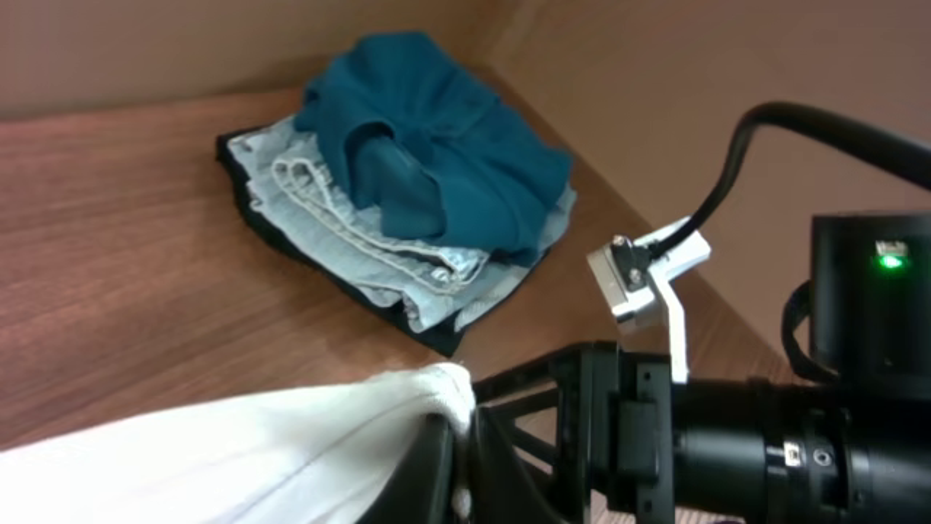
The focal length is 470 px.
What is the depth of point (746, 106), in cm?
58.1
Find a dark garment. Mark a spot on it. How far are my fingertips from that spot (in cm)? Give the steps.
Where the fingertips would meet: at (461, 430), depth ≈ 9.5 cm
Dark garment: at (434, 153), depth ≈ 36.3 cm
Ahead = object depth - fingertip depth = 36.3 - 9.5 = 26.8 cm
Right of the fingertips ≈ -2.4 cm
Down from the fingertips ≈ -11.8 cm
Total distance = √(ahead² + right² + down²) = √(26.8² + (-2.4)² + (-11.8)²) = 29.4 cm
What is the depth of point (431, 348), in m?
0.369
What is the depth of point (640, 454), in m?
0.164
